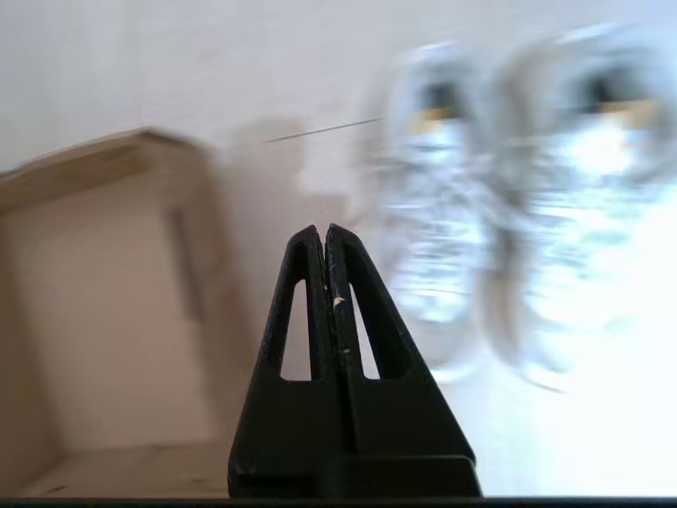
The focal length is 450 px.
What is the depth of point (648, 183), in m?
0.367
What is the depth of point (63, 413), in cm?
60.9
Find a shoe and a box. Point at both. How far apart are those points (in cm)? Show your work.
Shoe: at (432, 249), depth: about 42.1 cm
Box: at (62, 339), depth: about 59.1 cm
Difference in the image plane: about 44.4 cm
Depth difference = 59.1 - 42.1 = 17.0 cm
Distance = sqrt(difference in the image plane^2 + depth difference^2) = sqrt(44.4^2 + 17.0^2) = 47.5 cm
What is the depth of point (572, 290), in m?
0.391
